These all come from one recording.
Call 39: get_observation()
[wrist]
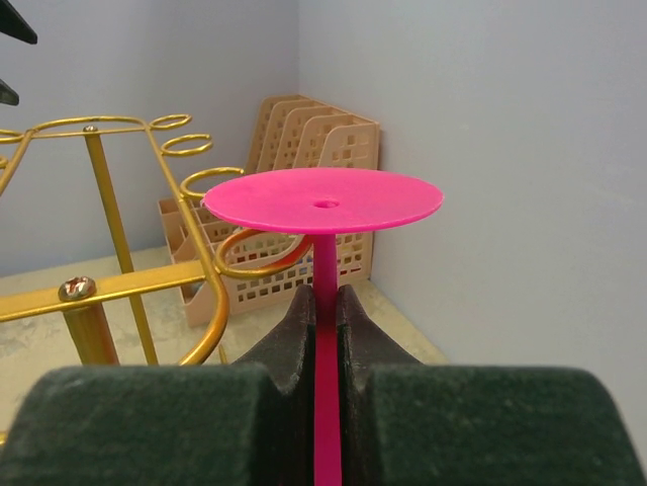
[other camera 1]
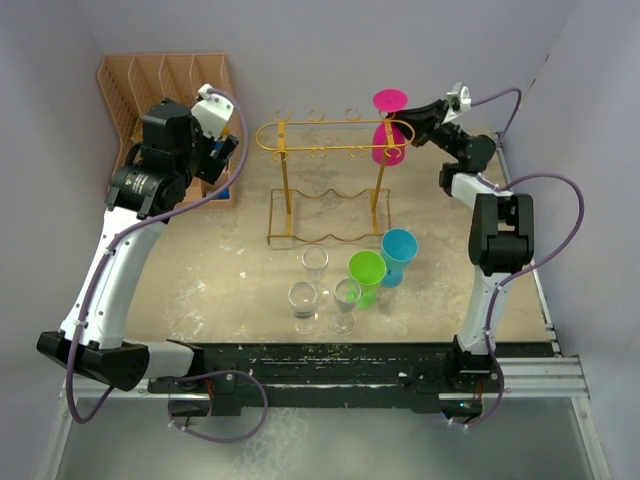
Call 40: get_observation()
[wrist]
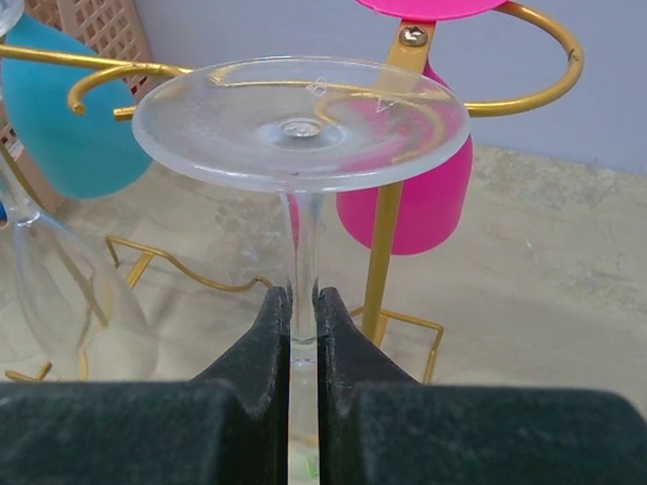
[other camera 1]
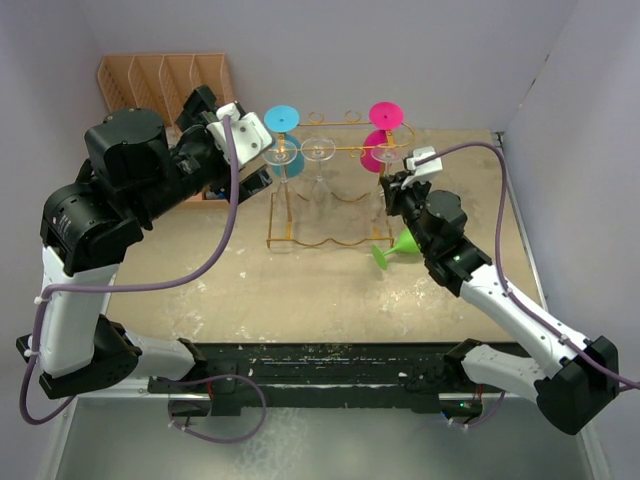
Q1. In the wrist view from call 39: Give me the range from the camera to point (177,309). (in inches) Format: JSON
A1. {"value_in": 25.3}

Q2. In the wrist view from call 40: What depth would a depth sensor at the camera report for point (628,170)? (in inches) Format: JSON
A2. {"value_in": 22.7}

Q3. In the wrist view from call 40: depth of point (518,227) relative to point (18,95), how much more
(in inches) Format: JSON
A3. {"value_in": 10.0}

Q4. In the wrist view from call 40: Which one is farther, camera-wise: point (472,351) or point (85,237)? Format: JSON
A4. {"value": "point (85,237)"}

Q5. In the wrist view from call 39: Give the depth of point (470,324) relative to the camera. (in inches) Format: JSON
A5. {"value_in": 19.7}

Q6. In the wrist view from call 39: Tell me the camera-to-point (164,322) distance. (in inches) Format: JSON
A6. {"value_in": 24.2}

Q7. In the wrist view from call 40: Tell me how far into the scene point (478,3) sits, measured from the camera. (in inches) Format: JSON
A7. {"value_in": 6.4}

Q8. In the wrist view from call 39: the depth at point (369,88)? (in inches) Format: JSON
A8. {"value_in": 23.9}

